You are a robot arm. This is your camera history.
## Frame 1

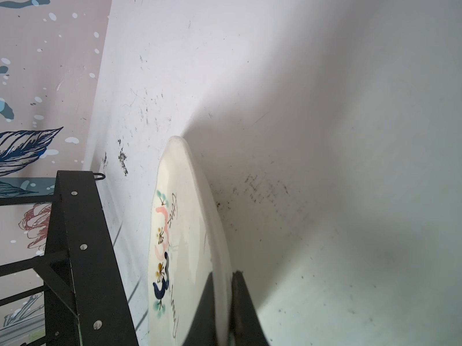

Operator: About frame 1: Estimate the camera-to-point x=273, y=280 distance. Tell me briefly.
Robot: From where the picture was taken, point x=273, y=280 is about 131 millimetres away.
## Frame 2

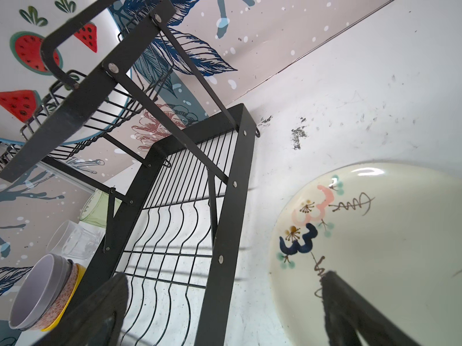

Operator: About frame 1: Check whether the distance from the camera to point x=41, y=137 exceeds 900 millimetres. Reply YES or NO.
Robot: NO
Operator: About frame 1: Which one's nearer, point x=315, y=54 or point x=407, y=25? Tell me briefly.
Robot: Point x=315, y=54 and point x=407, y=25 differ in depth, and the closer of them is point x=407, y=25.
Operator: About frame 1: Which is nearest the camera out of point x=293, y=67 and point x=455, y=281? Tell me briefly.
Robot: Between point x=293, y=67 and point x=455, y=281, the one that comes first in depth is point x=455, y=281.
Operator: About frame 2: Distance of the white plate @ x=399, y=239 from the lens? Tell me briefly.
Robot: The white plate @ x=399, y=239 is at a depth of 185 millimetres.
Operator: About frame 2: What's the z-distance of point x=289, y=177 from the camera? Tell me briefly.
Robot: The camera sees point x=289, y=177 at a depth of 297 millimetres.
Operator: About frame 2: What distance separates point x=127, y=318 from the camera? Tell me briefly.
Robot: The range from the camera to point x=127, y=318 is 323 millimetres.
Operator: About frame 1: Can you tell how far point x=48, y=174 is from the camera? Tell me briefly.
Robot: The distance from the camera to point x=48, y=174 is 491 millimetres.
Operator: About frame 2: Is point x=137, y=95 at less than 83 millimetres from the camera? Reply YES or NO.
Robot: NO
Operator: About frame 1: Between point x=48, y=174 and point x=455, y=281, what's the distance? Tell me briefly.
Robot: A straight line from point x=48, y=174 to point x=455, y=281 would be 699 millimetres long.
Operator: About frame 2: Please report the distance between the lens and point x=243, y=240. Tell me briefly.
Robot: Seen from the camera, point x=243, y=240 lies at a depth of 285 millimetres.
